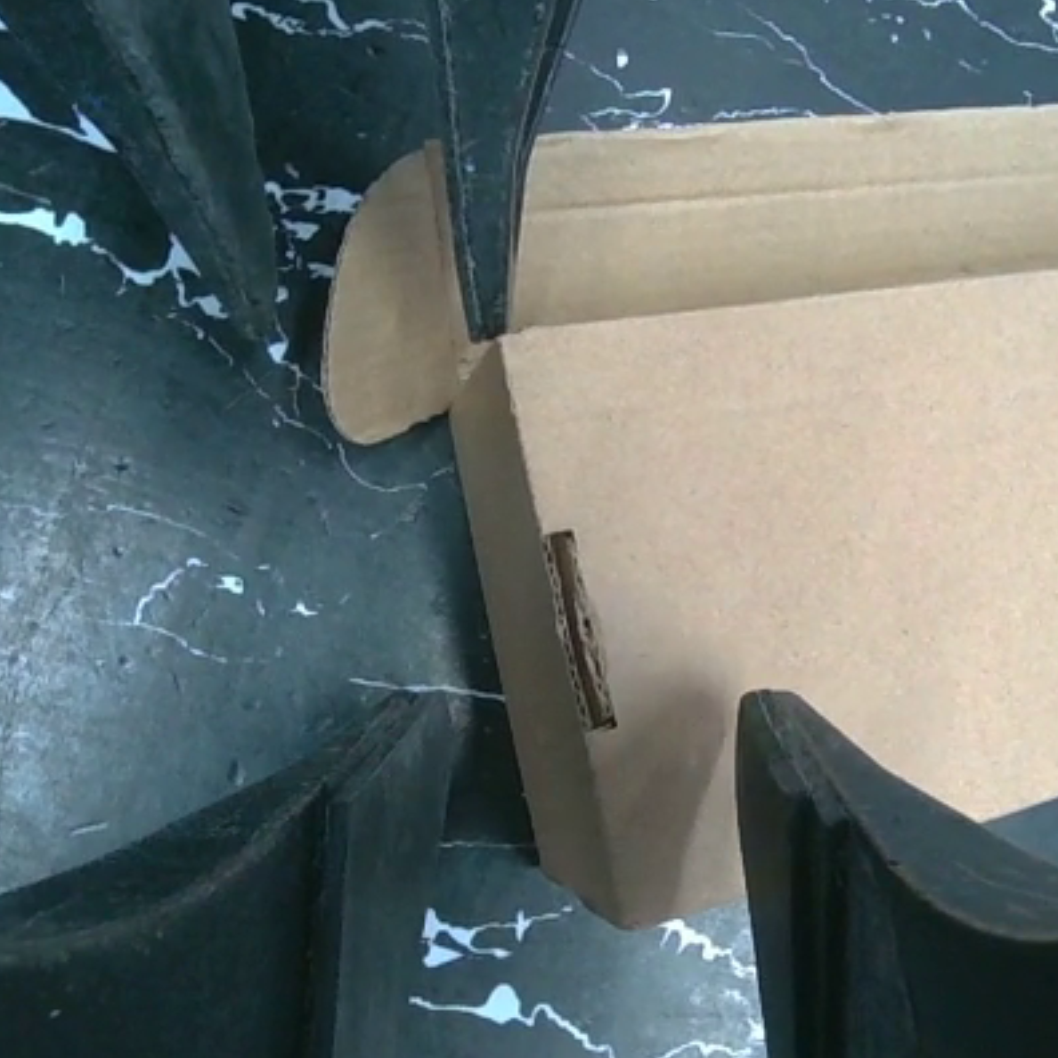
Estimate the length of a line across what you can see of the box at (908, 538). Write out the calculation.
Actual size: about 13.7 cm
Endpoints: (780, 125), (995, 816)
Size in the image = sqrt((995 - 780)^2 + (816 - 125)^2) = 724 px
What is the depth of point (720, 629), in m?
0.162
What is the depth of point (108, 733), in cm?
18.2
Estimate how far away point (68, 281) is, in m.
0.186
